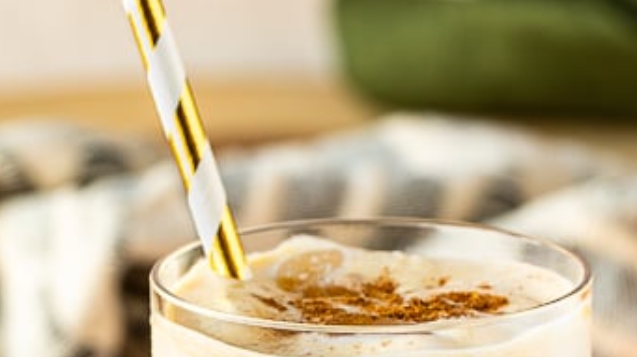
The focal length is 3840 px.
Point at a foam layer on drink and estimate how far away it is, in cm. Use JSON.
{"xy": [376, 342], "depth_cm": 60.8}
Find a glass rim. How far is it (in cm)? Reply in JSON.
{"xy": [376, 329], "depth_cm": 61.0}
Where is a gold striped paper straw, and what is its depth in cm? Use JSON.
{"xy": [185, 133], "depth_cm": 61.9}
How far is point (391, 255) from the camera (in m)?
0.654
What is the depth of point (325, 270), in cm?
64.8
